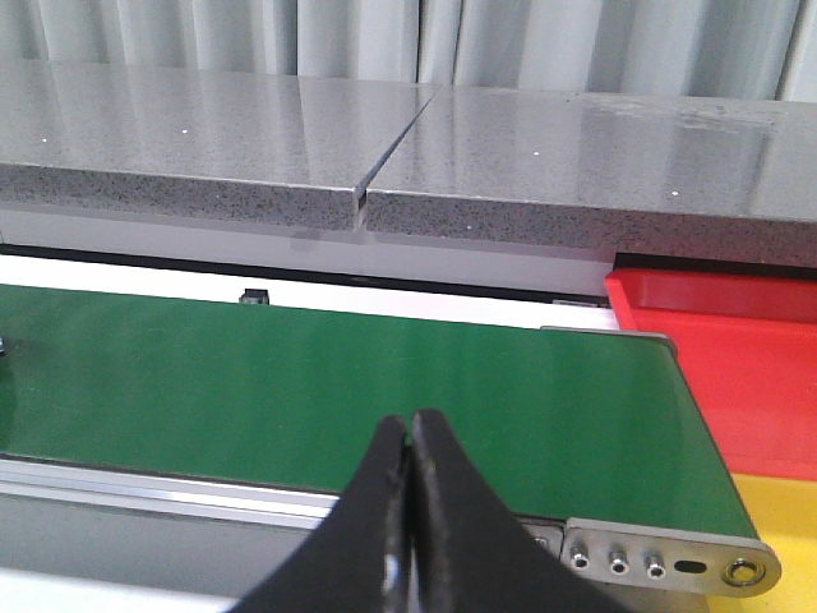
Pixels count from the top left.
Which way should the gripper drift, right or left, to bump into the green conveyor belt at pixel (580, 424)?
right
If the image were flipped top to bottom before planning, on which side, left or right, would the green conveyor belt at pixel (580, 424) appear?
right
The yellow tray at pixel (781, 505) would linger in the frame longest under a pan in which direction, left or right?
right
